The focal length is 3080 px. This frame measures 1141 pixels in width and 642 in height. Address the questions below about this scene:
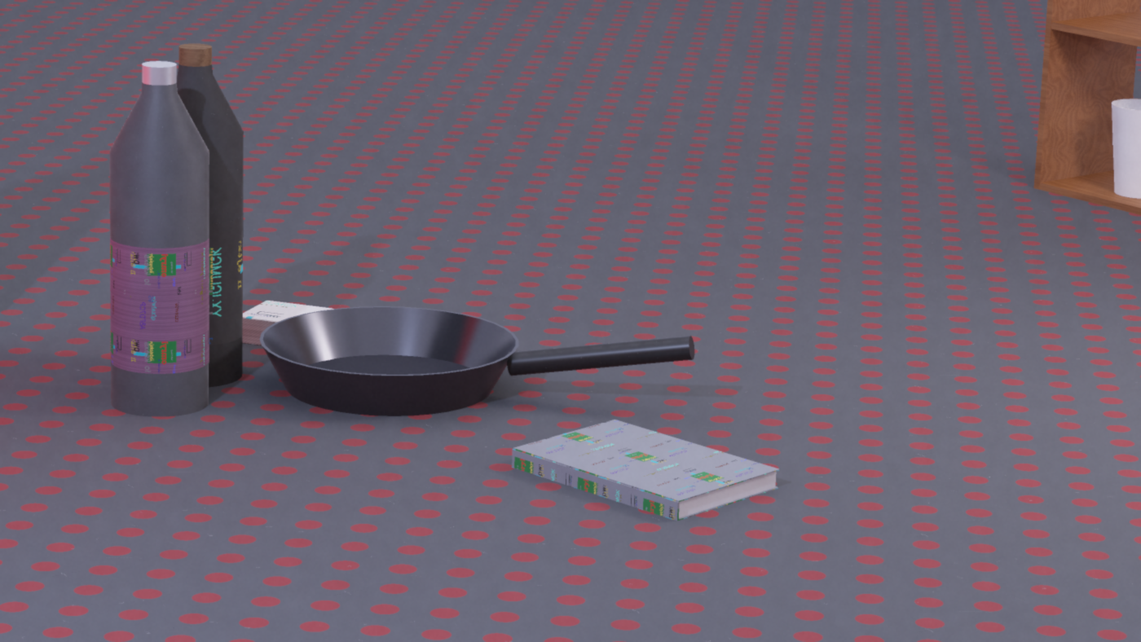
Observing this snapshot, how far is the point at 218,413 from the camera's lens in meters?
2.767

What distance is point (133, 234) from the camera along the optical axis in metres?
2.711

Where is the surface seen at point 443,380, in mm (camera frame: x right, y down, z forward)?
(-114, 54, 2761)

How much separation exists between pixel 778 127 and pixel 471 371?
141.8 centimetres

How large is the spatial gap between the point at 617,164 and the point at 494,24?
1.030 m

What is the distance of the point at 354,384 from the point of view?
275.1cm

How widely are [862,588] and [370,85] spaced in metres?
2.057

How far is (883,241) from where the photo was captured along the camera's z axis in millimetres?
3493

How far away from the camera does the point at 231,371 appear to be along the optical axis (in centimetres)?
285.8

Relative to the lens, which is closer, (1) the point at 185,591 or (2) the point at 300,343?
(1) the point at 185,591

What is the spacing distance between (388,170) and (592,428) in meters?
1.130

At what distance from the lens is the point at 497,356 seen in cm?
289.1

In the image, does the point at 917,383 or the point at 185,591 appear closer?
the point at 185,591

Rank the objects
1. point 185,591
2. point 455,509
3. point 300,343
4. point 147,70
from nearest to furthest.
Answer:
point 185,591 → point 455,509 → point 147,70 → point 300,343

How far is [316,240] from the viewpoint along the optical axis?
3409 millimetres

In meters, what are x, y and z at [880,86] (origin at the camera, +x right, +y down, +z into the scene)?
(0.445, -0.336, 4.418)

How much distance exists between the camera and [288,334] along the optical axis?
2.905 metres

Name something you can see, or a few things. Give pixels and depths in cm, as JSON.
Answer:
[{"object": "pan", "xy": [424, 353], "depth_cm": 295.3}]
